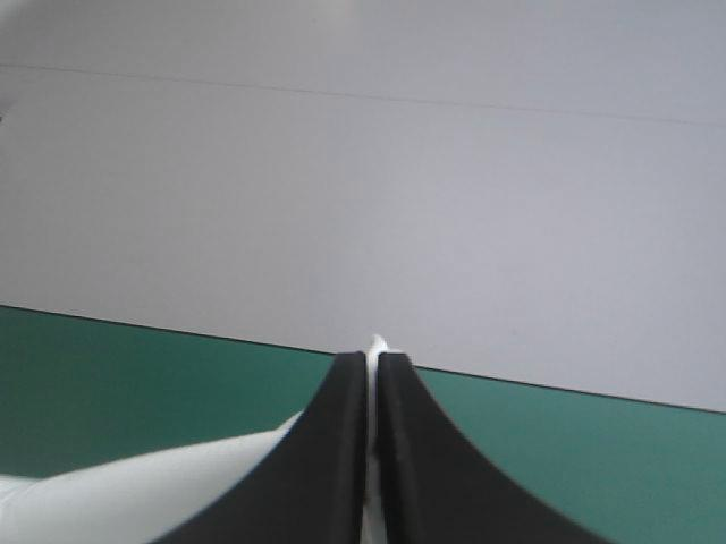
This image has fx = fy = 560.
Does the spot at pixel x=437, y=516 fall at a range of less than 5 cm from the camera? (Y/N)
N
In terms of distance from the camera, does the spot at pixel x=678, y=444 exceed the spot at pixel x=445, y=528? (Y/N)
Y
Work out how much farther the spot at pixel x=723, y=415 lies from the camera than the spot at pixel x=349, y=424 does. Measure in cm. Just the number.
28.0
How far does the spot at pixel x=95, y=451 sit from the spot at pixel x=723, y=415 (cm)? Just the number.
40.1
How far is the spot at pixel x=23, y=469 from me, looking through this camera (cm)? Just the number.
34.3
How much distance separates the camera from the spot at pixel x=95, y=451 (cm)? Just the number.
35.1
